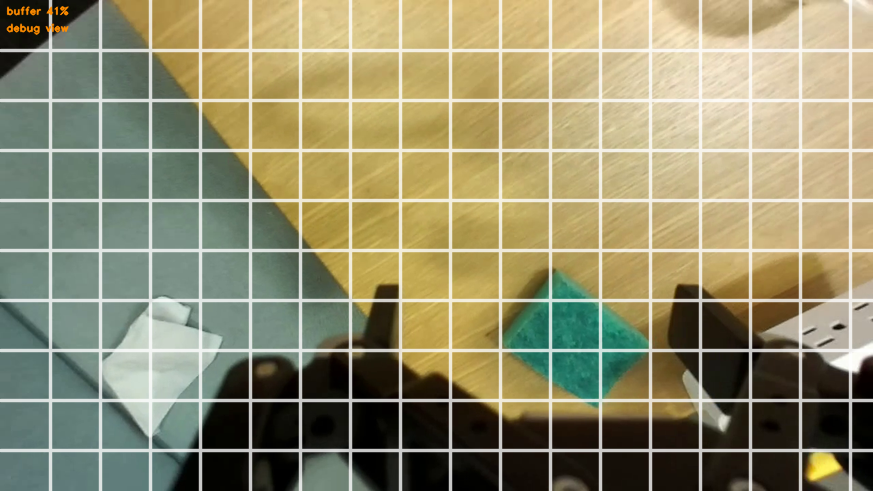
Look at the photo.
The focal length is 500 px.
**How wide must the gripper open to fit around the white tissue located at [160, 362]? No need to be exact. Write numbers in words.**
Ten centimetres.

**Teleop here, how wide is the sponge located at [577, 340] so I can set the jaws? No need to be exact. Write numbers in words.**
Nine centimetres.

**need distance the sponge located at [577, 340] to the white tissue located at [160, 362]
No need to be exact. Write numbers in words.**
Fifty-four centimetres.

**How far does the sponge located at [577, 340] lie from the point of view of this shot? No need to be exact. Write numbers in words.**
Thirty-four centimetres.

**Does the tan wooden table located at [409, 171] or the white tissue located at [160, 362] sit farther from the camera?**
The white tissue.

